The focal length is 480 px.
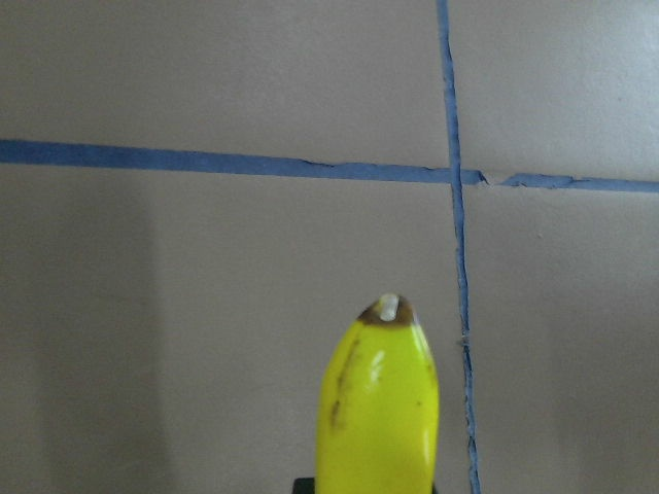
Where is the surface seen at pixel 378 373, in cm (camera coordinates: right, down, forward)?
(1.3, 3.2, 12.5)

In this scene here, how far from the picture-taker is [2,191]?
196 millimetres

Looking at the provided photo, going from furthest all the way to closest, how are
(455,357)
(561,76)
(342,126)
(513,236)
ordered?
1. (561,76)
2. (513,236)
3. (455,357)
4. (342,126)

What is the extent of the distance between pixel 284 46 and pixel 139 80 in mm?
81

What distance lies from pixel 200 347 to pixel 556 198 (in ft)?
0.939

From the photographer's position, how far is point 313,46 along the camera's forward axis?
270 mm

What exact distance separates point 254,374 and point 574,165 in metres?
0.299

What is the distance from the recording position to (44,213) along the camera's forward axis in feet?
0.667

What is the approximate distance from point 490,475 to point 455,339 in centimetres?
9.8

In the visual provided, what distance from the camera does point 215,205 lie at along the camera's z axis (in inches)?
9.41

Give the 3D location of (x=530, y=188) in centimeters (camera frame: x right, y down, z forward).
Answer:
(14.8, -4.5, 35.4)

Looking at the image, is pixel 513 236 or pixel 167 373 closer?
pixel 167 373

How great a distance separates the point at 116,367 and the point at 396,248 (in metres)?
0.166

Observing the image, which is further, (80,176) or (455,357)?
(455,357)

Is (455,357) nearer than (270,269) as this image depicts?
No

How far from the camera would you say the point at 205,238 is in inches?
9.29

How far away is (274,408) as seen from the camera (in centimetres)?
25.0

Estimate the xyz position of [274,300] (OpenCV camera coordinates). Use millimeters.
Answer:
(-29, 26, 252)

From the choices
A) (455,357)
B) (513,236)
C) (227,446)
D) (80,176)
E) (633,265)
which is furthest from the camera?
(633,265)

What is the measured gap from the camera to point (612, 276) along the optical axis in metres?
0.399

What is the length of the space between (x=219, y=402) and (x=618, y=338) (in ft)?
1.105

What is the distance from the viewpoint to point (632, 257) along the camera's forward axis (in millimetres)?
414

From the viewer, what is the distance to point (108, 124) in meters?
0.217
